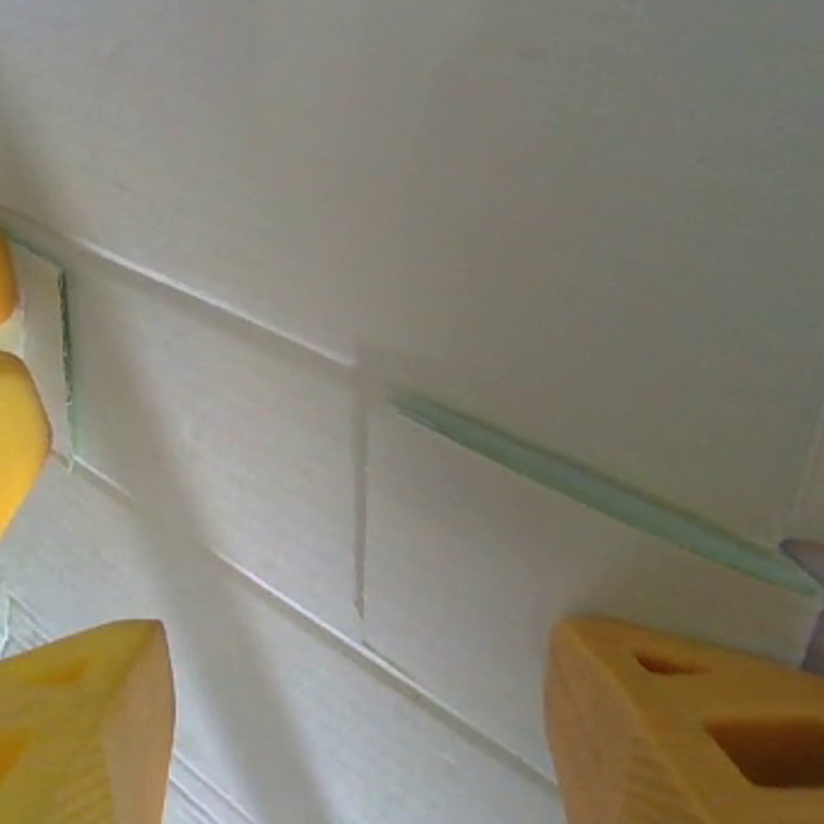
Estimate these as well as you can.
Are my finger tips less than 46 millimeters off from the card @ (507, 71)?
No
